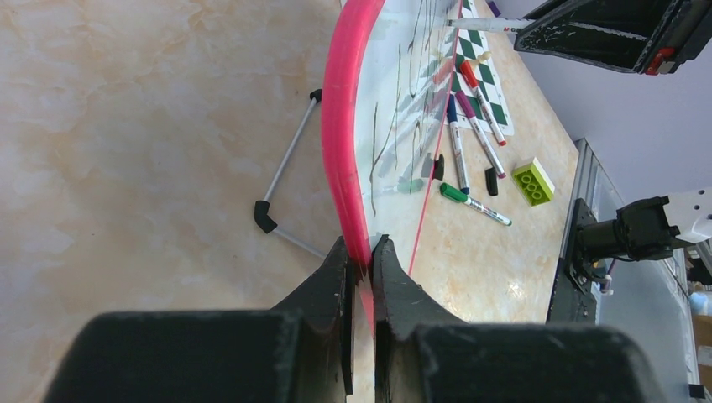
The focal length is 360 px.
**Question:** How much further from the lens than the surface at x=60, y=328 is the surface at x=672, y=274? Reply in plain English.
**Answer:** It's 77.0 cm deeper.

**Question:** I'd like to know which is nearer the camera: the surface at x=636, y=227 or the surface at x=379, y=276. Reply in plain English.
**Answer:** The surface at x=379, y=276 is in front.

**Question:** Say the depth of the surface at x=450, y=226. Reply in plain English.
**Answer:** Estimated at 42.9 cm.

**Question:** The surface at x=634, y=18 is how far from the camera? Reply in plain English.
**Answer:** The camera is 22.8 cm from the surface at x=634, y=18.

**Question:** Determine the distance from the surface at x=636, y=227 to the surface at x=672, y=274. Reply in plain English.
**Answer:** Just about 61.3 cm.

**Question:** how far is the surface at x=634, y=18 from the surface at x=379, y=276 in real life
Reply in plain English.
**Answer:** roughly 25.0 cm

**Question:** Does the gap between the lens and the surface at x=463, y=162 exceed 25 cm? Write 1 for yes and 0 for no.
**Answer:** 1

